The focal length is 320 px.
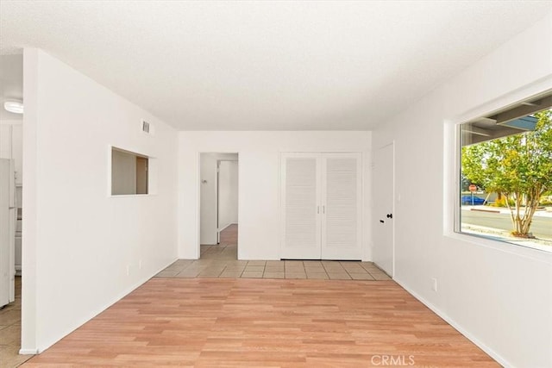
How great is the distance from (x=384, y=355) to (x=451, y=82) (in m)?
2.57

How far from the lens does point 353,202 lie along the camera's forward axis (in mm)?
5973

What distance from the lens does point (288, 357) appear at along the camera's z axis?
2498mm

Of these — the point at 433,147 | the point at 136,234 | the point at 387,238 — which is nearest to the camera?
the point at 433,147

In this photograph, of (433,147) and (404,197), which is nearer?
(433,147)

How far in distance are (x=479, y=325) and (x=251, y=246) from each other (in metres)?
3.94

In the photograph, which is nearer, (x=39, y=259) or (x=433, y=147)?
(x=39, y=259)

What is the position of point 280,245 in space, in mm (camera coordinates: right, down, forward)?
(88, 1137, 6012)

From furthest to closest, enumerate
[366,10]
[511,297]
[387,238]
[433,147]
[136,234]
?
[387,238]
[136,234]
[433,147]
[511,297]
[366,10]

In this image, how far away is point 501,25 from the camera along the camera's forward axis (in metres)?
2.12

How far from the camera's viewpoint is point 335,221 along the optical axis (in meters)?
5.99

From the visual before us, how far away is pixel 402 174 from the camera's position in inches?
174

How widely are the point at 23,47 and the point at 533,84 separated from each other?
3.75m

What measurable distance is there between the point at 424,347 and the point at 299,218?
3507 mm

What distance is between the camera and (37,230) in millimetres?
2537

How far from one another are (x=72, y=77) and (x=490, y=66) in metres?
3.58

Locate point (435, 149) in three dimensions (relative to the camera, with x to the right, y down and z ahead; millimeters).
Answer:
(1702, -369, 3465)

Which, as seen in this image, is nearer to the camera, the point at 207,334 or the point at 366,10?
the point at 366,10

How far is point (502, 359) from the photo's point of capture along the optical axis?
2.39 meters

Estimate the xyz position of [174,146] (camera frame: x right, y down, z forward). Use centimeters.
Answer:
(-183, -67, 584)

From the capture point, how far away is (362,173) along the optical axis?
596 cm

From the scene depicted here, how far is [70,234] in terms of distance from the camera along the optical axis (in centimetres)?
293

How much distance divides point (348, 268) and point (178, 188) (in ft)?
11.0
